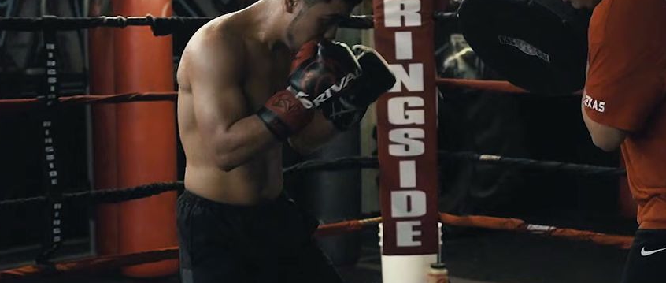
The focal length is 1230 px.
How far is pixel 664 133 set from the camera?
5.89 feet

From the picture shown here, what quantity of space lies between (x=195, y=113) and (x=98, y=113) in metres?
2.93

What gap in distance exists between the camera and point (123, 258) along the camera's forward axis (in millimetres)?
3468

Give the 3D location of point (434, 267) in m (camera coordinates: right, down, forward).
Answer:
(0.34, 0.42, 4.06)

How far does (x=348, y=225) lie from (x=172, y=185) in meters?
0.72

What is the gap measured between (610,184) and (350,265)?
7.04ft

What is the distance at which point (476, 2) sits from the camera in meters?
2.46

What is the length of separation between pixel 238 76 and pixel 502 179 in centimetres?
416

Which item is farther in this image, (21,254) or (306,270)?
(21,254)

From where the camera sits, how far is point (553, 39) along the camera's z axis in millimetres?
2331

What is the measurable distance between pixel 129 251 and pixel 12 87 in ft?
4.08

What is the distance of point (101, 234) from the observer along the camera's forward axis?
518 cm

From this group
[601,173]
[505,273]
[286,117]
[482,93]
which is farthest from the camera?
[482,93]

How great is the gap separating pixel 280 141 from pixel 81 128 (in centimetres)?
395

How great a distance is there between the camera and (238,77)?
2.21 metres

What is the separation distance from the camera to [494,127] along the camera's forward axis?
620 centimetres

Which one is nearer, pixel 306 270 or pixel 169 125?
pixel 306 270

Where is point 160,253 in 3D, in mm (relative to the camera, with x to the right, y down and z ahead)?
(-492, 321, 3558)

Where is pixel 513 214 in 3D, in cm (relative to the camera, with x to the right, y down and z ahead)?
(95, 38, 642)

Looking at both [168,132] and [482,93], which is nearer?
[168,132]

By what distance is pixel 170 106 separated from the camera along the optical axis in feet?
16.4

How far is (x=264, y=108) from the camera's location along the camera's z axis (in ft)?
7.07

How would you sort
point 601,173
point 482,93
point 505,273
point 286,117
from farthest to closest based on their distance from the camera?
point 482,93
point 505,273
point 601,173
point 286,117
